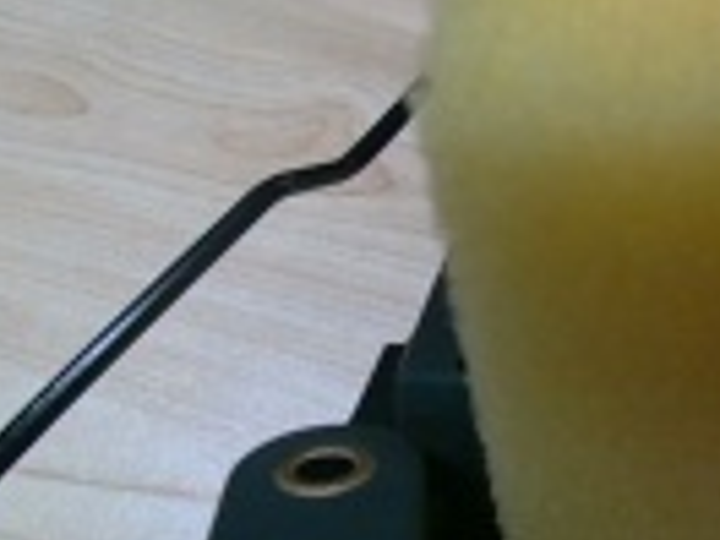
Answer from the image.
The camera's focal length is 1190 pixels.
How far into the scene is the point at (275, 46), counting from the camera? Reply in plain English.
Looking through the camera, the point at (275, 46) is about 25.7 cm away.

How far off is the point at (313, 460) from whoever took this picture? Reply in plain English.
The picture puts the point at (313, 460) at a depth of 8.0 cm.

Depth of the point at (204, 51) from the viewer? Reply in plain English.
Along the camera's viewing axis, the point at (204, 51) is 26.0 cm out.

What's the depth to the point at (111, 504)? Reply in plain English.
The depth of the point at (111, 504) is 19.4 cm.

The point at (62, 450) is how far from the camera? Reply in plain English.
From where the picture was taken, the point at (62, 450) is about 20.2 cm away.

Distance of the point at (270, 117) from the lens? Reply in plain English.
The point at (270, 117) sits 24.4 cm from the camera.

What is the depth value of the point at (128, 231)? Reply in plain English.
The point at (128, 231) appears at a camera distance of 23.0 cm.

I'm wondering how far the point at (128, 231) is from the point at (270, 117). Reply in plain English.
The distance from the point at (270, 117) to the point at (128, 231) is 3.6 cm.

